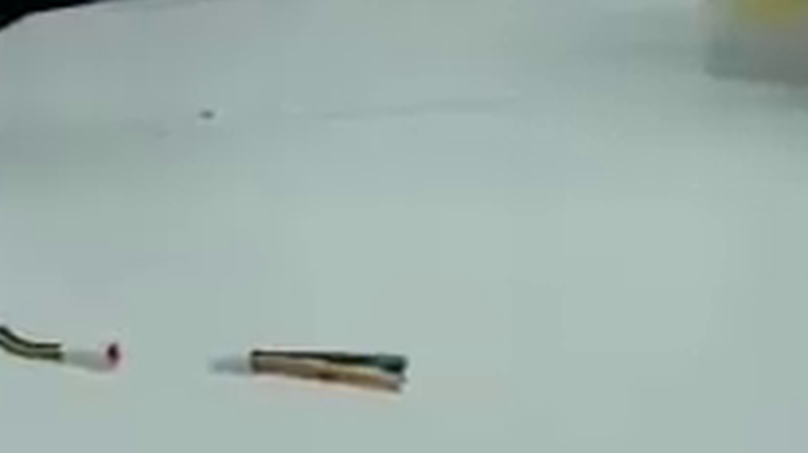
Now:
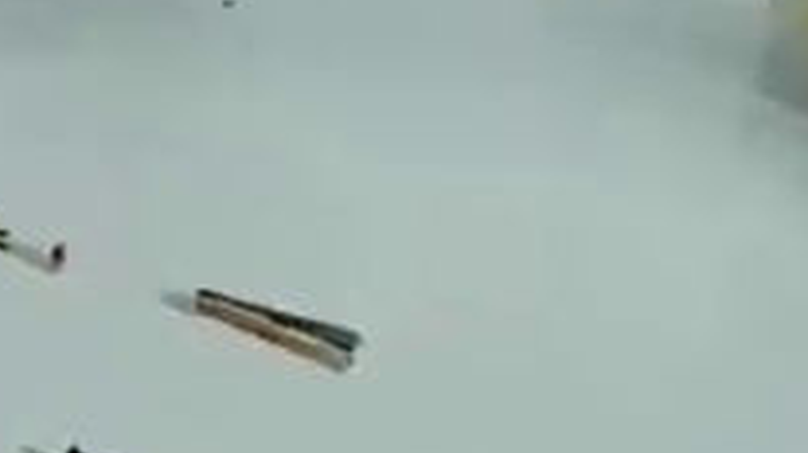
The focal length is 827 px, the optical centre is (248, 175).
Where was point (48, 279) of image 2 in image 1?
[107, 376]
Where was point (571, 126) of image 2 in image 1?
[545, 144]
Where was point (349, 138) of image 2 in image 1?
[347, 201]
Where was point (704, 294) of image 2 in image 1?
[701, 249]
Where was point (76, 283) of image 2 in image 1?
[133, 373]
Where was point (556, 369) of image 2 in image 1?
[584, 341]
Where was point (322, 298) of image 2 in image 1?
[359, 335]
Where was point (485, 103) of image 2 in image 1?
[462, 144]
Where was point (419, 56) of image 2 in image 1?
[392, 119]
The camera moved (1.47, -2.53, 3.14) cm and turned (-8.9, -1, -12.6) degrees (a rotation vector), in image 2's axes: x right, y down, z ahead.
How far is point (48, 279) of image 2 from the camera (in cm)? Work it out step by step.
In image 1: (107, 376)
Lens distortion: small
Without the rotation = (107, 376) rotated by (8.9, 1, 12.6) degrees = (99, 212)
Parallax in y = 212 - 279 = -67 px
Pixels from centre = 212 - 175 = 37 px
Depth = (focal length × move down - pixels from centre × move ahead) / parallax = (827 × (-2.53) - 37 × 3.14) / (-67) = (-2092.31 - 116.18) / (-67) = -2208.49 / (-67) = 33.0 cm
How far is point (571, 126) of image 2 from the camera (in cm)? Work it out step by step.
In image 1: (545, 144)
Lens distortion: too large to triangulate
Depth by eye ≈ 47.0 cm
